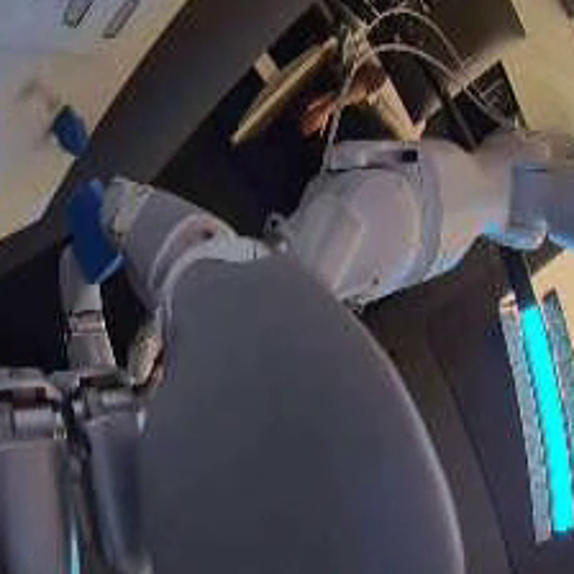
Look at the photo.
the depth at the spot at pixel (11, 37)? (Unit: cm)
Around 9.2 centimetres

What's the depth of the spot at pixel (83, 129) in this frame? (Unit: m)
Around 0.190 metres

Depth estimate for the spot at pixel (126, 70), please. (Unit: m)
Around 0.218 metres

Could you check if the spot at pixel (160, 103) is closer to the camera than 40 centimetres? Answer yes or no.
Yes

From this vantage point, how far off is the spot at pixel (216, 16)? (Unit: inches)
Around 10.8 inches

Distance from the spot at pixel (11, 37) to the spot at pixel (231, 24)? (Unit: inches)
Around 10.5 inches

